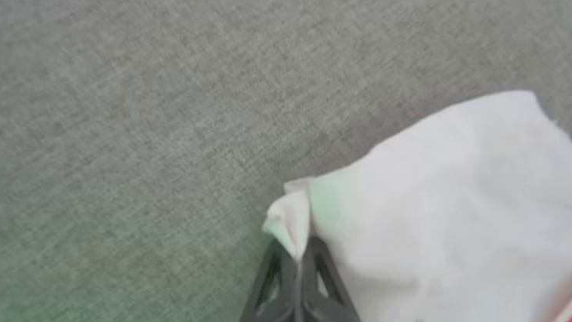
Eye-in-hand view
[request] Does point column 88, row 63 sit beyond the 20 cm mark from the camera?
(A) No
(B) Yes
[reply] A
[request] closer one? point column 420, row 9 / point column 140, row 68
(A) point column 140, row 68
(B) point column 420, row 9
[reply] A
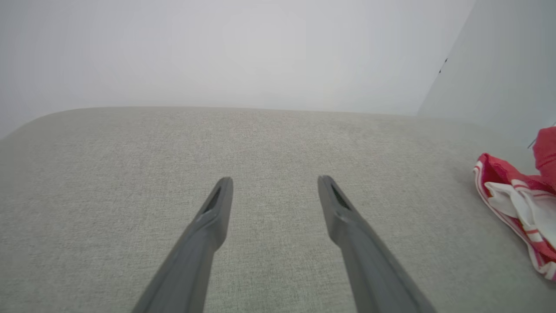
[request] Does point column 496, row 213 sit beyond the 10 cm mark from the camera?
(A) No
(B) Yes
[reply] B
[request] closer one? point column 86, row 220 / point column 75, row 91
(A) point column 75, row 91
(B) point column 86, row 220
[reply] B
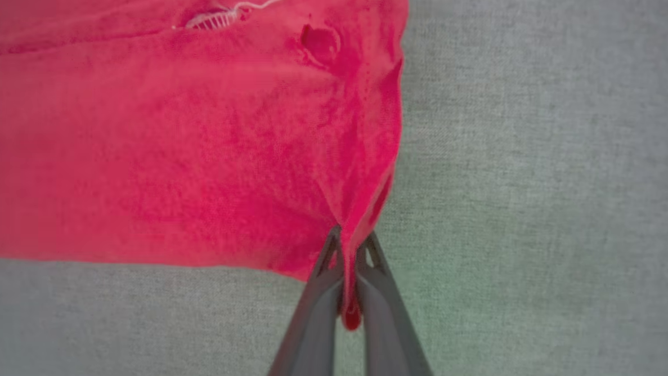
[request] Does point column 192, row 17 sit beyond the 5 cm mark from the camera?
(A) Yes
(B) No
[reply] A
